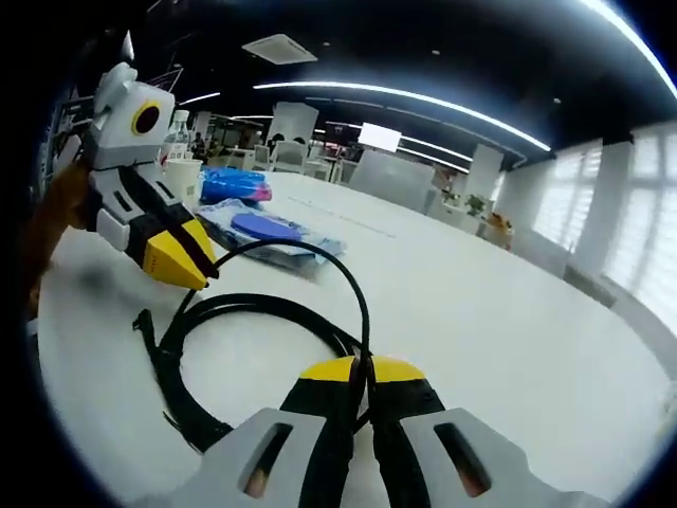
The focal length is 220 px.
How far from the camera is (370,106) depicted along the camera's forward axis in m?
3.02

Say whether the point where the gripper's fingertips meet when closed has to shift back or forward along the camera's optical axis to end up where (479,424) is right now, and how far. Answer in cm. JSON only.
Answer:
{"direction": "back", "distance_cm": 8.0}

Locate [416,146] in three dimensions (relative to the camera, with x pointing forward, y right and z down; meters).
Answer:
(4.477, 1.251, -2.471)

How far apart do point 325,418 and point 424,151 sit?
17.198 ft

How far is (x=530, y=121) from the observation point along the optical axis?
2020mm

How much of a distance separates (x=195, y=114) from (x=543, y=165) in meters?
7.13

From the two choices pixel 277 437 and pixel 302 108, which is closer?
pixel 277 437

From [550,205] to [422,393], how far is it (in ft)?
13.43

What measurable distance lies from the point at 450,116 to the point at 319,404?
3.81 metres

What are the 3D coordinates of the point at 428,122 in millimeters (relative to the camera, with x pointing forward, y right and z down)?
(3166, 1157, -2274)

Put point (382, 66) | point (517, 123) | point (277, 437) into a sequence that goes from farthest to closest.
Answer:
point (517, 123) → point (382, 66) → point (277, 437)

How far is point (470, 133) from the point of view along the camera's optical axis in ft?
10.25

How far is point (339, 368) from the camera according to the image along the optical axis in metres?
0.10

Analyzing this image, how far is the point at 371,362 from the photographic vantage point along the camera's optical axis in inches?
3.97

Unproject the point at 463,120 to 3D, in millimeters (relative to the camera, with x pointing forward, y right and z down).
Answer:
(2762, 1619, -2145)

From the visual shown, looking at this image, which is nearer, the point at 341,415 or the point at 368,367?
the point at 341,415

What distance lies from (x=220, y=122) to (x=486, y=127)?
533.9 centimetres

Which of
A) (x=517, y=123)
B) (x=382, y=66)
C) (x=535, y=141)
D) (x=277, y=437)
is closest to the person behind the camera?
(x=277, y=437)

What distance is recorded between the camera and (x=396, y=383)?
80 mm

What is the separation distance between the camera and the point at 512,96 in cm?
172.1

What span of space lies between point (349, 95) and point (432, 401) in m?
3.68

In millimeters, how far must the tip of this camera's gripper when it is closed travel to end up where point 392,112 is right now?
3875

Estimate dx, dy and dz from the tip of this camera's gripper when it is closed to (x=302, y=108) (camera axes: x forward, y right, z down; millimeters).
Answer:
(3242, -1075, -2788)

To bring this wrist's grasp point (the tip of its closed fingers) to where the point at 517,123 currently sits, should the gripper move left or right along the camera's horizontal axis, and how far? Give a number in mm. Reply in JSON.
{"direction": "right", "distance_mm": 2282}

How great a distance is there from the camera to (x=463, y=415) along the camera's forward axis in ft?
0.18

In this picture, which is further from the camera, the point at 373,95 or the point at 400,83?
the point at 373,95

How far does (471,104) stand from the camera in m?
2.26
